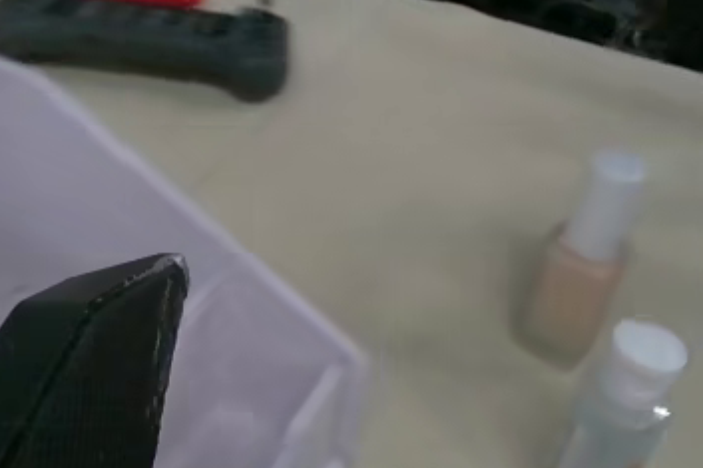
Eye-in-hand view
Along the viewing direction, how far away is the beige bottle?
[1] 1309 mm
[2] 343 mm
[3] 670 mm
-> [2]
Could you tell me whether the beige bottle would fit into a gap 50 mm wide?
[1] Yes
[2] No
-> [1]
